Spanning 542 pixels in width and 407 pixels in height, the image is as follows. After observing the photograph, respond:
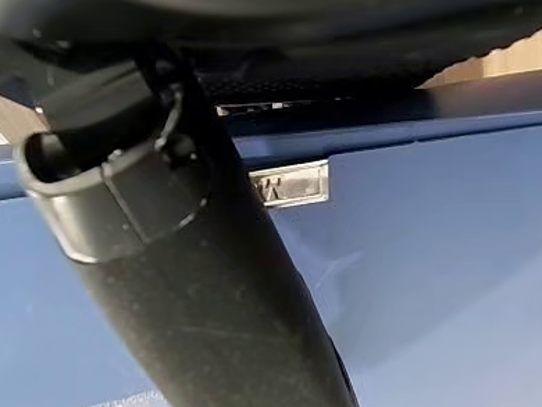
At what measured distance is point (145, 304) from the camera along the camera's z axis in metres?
0.061

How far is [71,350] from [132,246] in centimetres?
7.1

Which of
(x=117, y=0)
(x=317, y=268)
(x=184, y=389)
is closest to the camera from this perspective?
(x=117, y=0)

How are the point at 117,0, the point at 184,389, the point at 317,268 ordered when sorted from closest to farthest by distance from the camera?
1. the point at 117,0
2. the point at 184,389
3. the point at 317,268

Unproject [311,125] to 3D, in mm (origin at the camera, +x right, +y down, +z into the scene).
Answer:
(10, -18, 100)

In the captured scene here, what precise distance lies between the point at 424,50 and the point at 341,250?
0.066 m

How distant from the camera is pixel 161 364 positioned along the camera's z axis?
0.067 meters

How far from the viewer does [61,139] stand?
5.8cm

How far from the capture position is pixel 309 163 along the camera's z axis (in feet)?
0.336

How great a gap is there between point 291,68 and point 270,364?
0.049 metres

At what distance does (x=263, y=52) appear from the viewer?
0.060 m

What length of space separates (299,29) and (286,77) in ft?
0.064

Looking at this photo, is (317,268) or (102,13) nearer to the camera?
(102,13)

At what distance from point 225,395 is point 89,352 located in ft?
0.186

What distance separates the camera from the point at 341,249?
0.119 m

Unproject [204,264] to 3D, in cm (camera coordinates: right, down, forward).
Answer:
(-1.0, 0.9, 6.0)

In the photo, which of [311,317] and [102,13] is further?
[311,317]

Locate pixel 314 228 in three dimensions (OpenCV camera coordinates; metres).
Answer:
(0.012, 0.007, 0.113)

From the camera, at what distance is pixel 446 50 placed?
6.5 cm

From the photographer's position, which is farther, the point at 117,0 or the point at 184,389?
the point at 184,389

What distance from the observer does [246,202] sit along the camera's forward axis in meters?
0.064

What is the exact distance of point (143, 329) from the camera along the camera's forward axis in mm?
64
